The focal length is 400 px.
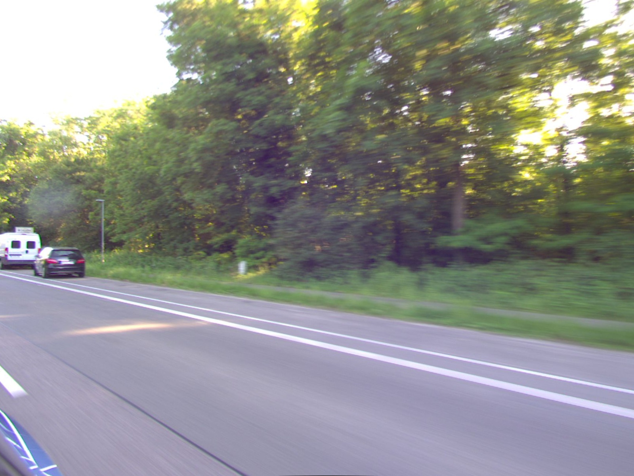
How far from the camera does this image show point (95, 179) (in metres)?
33.4

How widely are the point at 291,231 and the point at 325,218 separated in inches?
68.0

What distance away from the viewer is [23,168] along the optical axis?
54629 mm

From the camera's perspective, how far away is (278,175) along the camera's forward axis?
20855mm

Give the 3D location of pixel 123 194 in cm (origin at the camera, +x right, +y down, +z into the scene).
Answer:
(-1504, -331, 3121)

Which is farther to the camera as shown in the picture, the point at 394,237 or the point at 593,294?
the point at 394,237

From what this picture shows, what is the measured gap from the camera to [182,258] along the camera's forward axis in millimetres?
24500

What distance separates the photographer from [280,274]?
18.1 m

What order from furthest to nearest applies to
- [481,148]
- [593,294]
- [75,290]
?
[75,290] > [481,148] > [593,294]

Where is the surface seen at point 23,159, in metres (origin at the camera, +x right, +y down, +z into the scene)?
(-42.36, -11.07, 58.60)

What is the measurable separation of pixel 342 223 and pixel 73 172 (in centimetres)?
3434

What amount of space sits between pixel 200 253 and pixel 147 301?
44.2 feet

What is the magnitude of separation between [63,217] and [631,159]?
43859 mm

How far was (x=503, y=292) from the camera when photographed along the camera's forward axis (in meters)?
11.3

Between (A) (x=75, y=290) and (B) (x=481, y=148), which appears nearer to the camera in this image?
(B) (x=481, y=148)

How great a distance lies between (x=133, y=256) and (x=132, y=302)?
68.3ft

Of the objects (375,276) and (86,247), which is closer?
(375,276)

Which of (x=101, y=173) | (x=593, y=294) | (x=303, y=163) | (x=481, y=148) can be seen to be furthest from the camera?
(x=101, y=173)

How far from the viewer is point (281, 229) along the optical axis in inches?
734

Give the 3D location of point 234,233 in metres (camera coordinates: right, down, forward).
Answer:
(-4.65, -0.28, 22.69)

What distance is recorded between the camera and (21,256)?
1107 inches

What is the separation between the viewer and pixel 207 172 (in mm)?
20915

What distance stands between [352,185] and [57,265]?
590 inches
